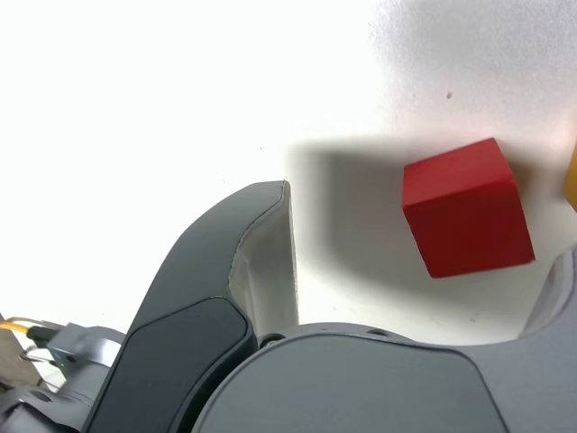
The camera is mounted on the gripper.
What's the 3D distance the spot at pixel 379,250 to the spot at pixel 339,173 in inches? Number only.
2.0
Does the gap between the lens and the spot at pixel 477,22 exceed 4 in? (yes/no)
Yes
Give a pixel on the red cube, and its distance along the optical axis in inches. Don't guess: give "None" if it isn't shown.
466,207, 5.2 in
